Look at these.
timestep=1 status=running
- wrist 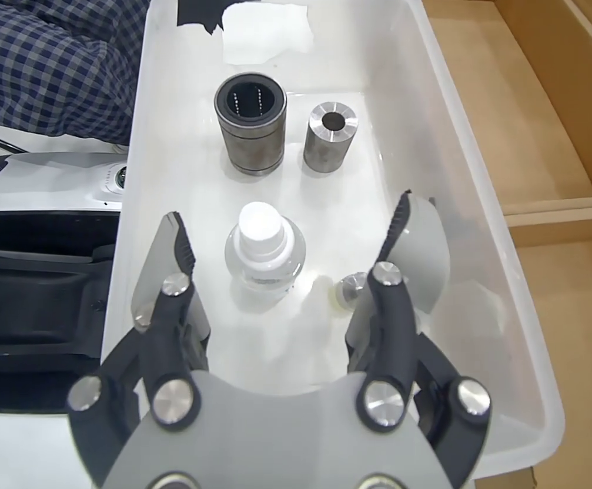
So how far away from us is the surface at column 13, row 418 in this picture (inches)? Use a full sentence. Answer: The camera sees the surface at column 13, row 418 at a depth of 15.5 inches.
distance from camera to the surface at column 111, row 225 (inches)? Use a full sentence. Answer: The surface at column 111, row 225 sits 20.0 inches from the camera.
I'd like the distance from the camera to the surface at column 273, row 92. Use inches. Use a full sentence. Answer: The camera sees the surface at column 273, row 92 at a depth of 7.4 inches.
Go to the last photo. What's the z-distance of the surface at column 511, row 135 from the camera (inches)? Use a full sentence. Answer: The surface at column 511, row 135 has a depth from the camera of 10.6 inches.
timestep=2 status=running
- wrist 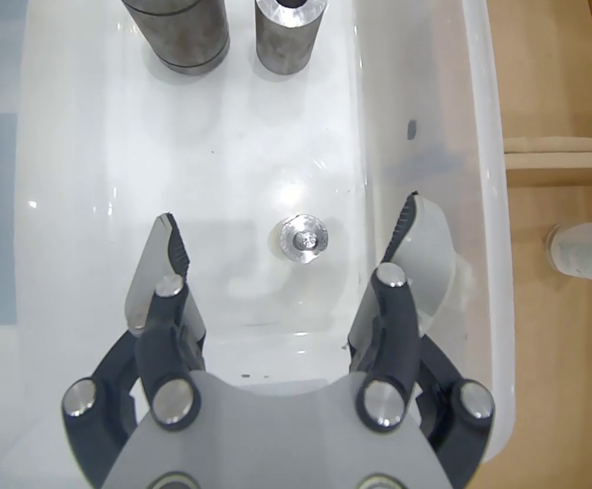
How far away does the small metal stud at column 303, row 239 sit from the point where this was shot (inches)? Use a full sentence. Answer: In this image, the depth of the small metal stud at column 303, row 239 is roughly 5.5 inches.
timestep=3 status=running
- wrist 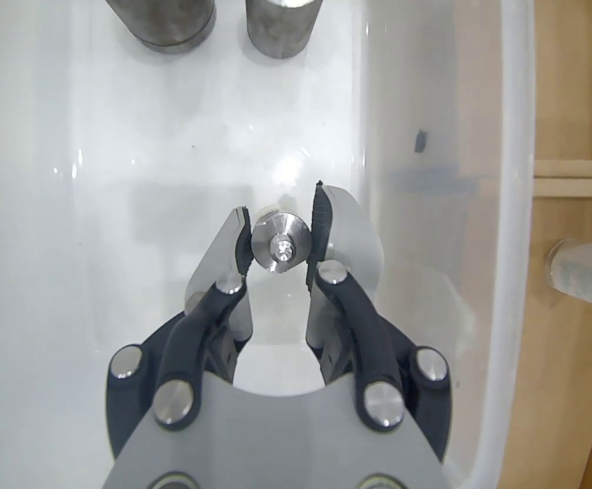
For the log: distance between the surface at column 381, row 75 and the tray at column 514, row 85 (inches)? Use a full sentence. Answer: The segment joining the surface at column 381, row 75 and the tray at column 514, row 85 has a length of 3.7 inches.
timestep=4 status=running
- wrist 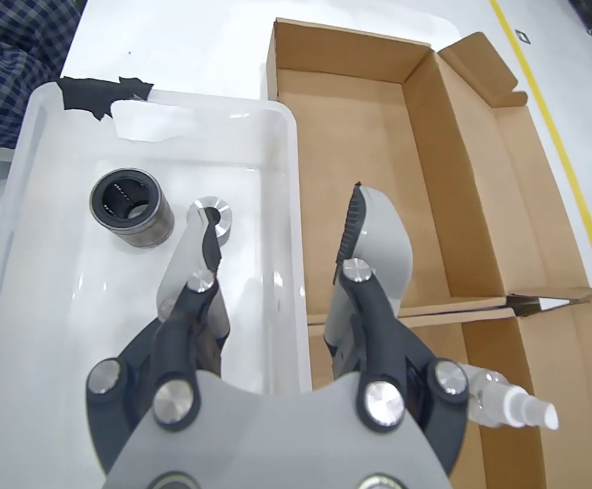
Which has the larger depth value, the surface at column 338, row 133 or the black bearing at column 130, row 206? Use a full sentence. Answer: Checking the surface at column 338, row 133 against the black bearing at column 130, row 206, the farther from the camera turns out to be the surface at column 338, row 133.
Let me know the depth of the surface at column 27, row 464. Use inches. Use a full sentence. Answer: The distance from the camera to the surface at column 27, row 464 is 8.5 inches.
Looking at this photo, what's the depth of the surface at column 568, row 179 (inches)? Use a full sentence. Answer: The camera is separated from the surface at column 568, row 179 by 56.2 inches.
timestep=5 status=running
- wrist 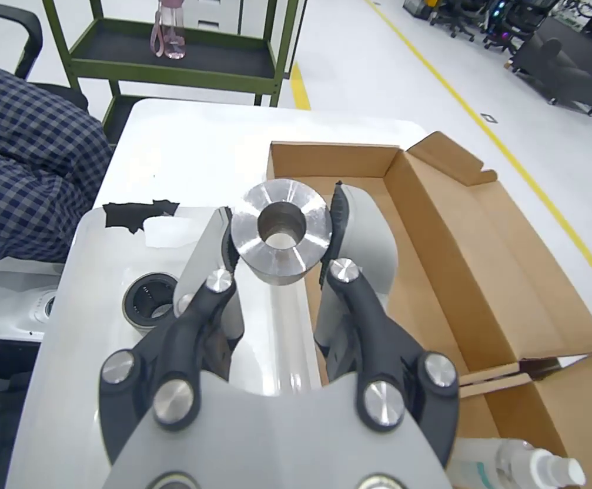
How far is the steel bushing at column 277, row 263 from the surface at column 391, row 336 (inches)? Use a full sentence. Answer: A string stretched from the steel bushing at column 277, row 263 to the surface at column 391, row 336 would measure 1.9 inches.
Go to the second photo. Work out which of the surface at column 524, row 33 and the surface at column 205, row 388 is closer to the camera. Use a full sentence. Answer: Measured from the camera, the closer of the surface at column 524, row 33 and the surface at column 205, row 388 is the surface at column 205, row 388.
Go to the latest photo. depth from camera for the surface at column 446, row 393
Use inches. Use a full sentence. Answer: Measured from the camera, the surface at column 446, row 393 is 2.7 inches away.
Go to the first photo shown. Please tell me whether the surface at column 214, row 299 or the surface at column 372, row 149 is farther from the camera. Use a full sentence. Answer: Of the pair the surface at column 214, row 299 and the surface at column 372, row 149, the one farther out is the surface at column 372, row 149.
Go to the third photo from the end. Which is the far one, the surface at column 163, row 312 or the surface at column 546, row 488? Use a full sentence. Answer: When the surface at column 163, row 312 and the surface at column 546, row 488 are compared by camera distance, the farther is the surface at column 546, row 488.
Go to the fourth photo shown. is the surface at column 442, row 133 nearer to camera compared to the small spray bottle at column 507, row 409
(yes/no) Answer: no
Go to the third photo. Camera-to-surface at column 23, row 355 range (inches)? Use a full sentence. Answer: The camera is separated from the surface at column 23, row 355 by 6.7 inches.
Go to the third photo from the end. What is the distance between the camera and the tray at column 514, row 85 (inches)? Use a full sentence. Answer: The z-distance from the camera to the tray at column 514, row 85 is 2.9 inches.
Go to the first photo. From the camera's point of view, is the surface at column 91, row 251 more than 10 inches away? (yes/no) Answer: yes
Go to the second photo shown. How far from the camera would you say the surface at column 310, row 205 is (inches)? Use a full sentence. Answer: The camera sees the surface at column 310, row 205 at a depth of 7.5 inches.
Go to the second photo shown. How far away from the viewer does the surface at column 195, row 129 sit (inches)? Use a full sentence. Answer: Measured from the camera, the surface at column 195, row 129 is 7.0 inches away.
